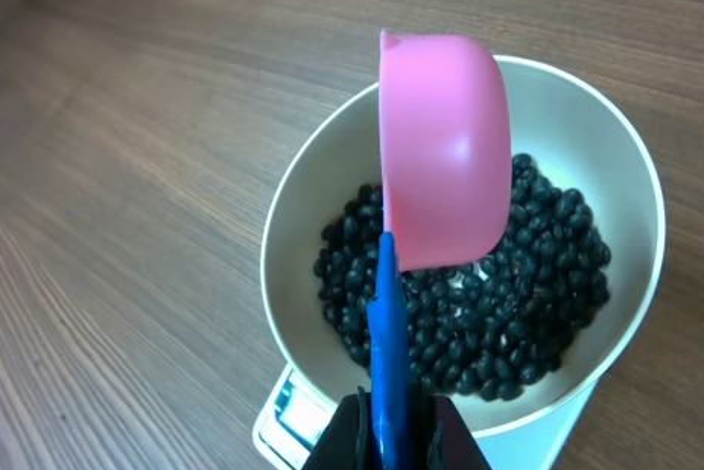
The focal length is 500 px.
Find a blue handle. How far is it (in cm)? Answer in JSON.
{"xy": [386, 308], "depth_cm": 9.2}
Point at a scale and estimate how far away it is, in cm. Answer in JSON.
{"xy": [522, 450], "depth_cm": 23.1}
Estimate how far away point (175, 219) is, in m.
0.403
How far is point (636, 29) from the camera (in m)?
0.317
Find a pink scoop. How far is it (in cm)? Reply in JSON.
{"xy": [444, 120], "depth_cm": 12.5}
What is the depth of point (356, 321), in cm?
23.9
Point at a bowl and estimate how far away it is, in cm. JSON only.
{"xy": [573, 131], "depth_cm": 22.0}
